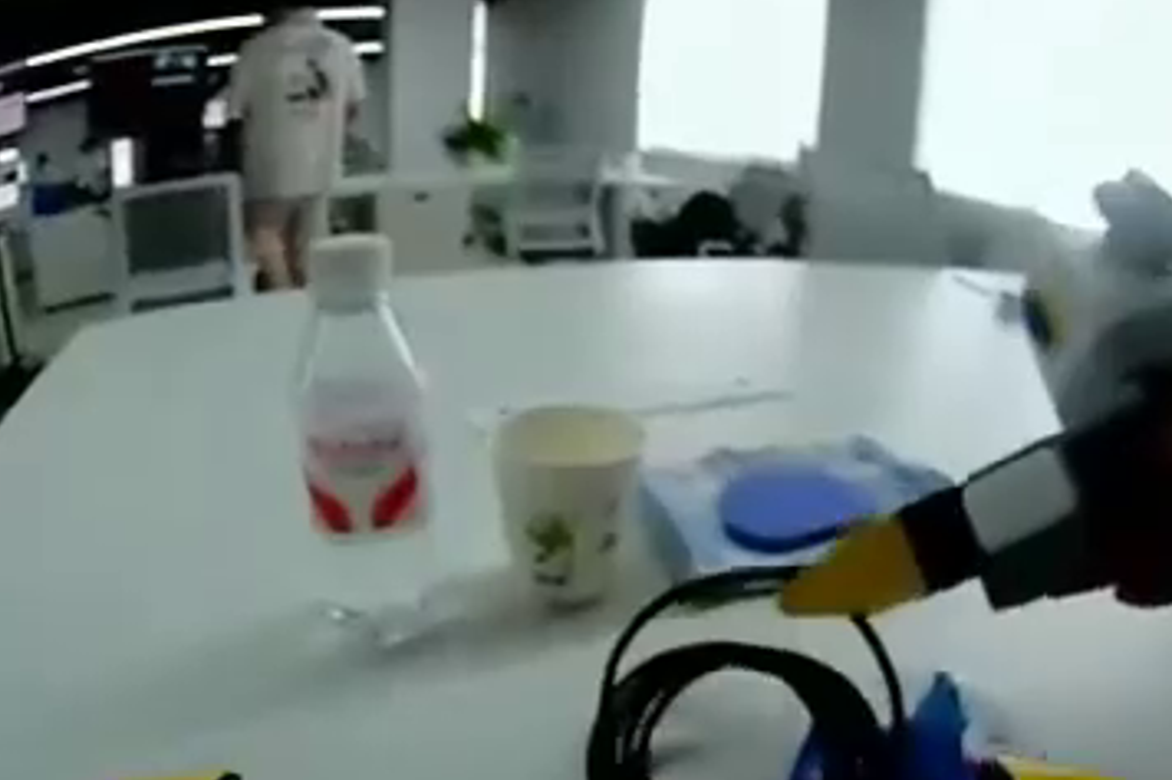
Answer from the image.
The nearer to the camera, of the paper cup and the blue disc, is the paper cup.
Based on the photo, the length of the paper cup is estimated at 10 centimetres.
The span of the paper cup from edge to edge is 6 centimetres.
